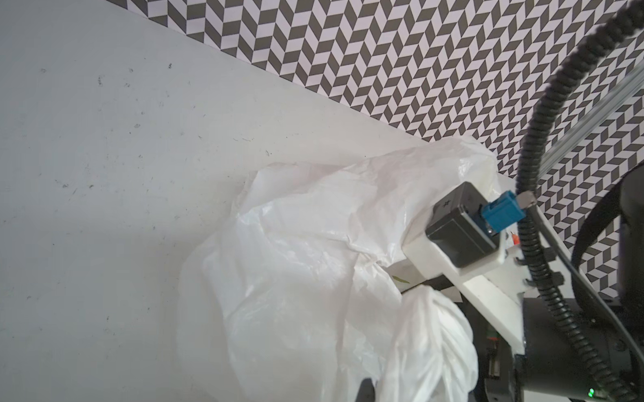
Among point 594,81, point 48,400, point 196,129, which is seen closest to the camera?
point 48,400

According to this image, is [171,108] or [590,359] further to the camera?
[171,108]

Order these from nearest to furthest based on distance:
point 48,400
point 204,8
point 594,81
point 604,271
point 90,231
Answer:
point 48,400
point 90,231
point 204,8
point 604,271
point 594,81

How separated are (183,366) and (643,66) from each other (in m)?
1.021

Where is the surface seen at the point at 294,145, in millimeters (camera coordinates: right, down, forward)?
(-34, -73, 425)

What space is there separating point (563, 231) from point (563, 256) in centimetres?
74.6

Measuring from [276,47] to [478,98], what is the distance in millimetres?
446

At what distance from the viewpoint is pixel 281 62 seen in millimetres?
551

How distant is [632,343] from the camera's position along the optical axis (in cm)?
11.3

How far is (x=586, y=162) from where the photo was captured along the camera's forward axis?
649 mm

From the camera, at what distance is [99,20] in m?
0.433

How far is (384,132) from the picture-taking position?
0.586 metres

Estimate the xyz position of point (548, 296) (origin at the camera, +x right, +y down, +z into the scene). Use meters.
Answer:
(0.128, 0.050, 0.133)

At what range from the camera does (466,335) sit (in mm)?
93

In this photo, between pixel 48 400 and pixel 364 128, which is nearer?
pixel 48 400

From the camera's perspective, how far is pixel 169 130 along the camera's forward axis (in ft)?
1.150

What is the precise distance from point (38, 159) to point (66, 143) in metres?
0.026

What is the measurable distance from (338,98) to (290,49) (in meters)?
0.120

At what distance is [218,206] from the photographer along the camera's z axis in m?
0.302

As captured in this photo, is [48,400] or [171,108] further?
[171,108]

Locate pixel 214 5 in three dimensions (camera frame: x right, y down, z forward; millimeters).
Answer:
(-160, -282, 497)

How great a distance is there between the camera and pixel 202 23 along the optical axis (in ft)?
1.678

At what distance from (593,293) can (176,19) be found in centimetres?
61.5
